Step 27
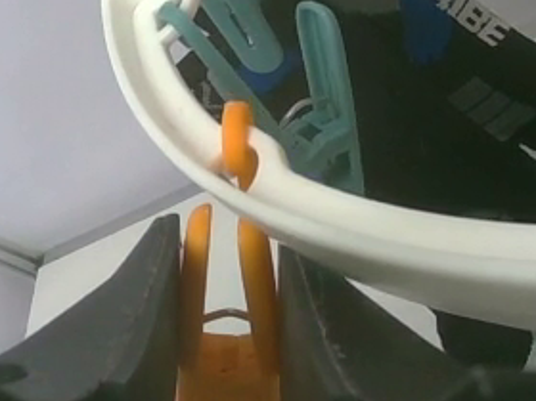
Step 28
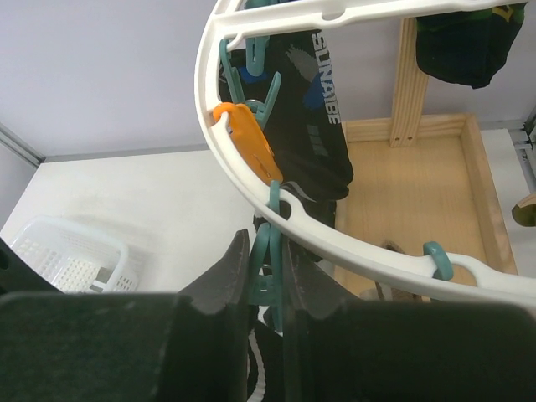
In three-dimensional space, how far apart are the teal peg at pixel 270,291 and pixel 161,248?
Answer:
57.0 centimetres
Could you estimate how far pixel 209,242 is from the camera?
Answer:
63.2 centimetres
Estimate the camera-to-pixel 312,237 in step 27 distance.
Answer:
11.6 centimetres
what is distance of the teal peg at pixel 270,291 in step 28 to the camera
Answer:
12.7 centimetres
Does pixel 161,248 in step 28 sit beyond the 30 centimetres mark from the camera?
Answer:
yes
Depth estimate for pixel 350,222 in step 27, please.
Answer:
11.8 centimetres
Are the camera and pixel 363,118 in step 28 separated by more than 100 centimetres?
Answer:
no
